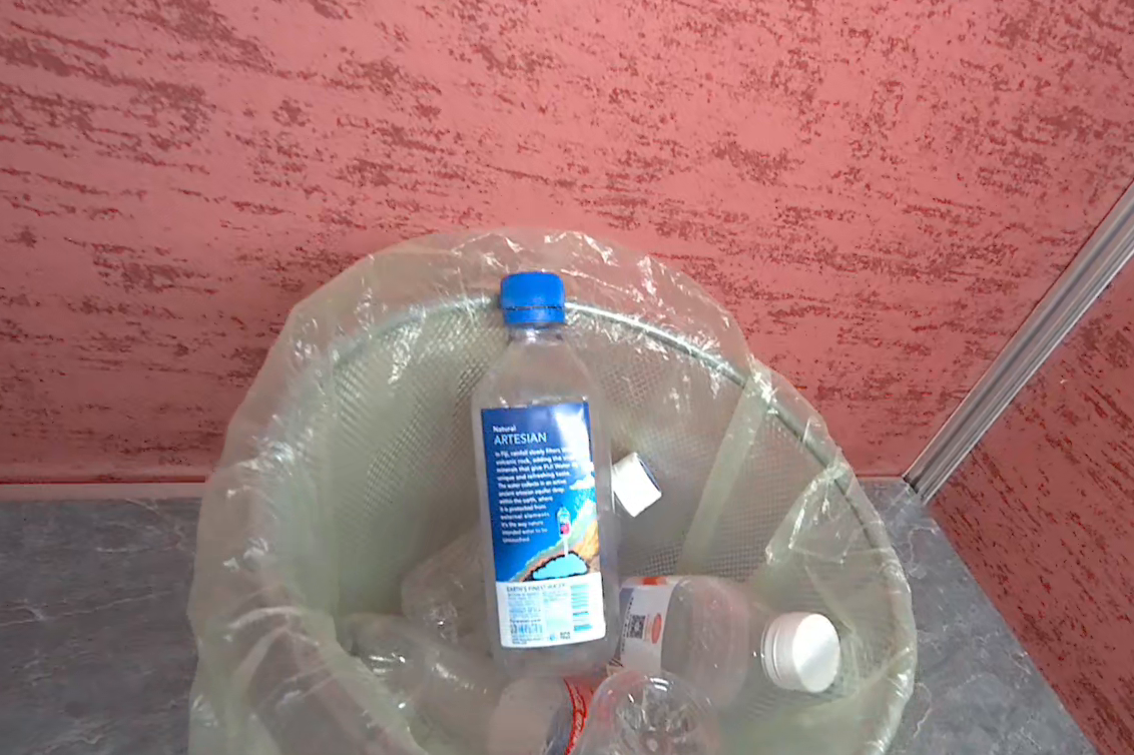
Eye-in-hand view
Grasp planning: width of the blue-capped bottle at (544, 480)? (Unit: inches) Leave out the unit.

2.4

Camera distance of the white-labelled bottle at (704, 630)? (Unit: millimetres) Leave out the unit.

330

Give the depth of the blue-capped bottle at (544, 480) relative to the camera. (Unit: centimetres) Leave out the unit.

30.6

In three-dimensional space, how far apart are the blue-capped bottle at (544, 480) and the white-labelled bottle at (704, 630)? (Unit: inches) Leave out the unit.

4.1

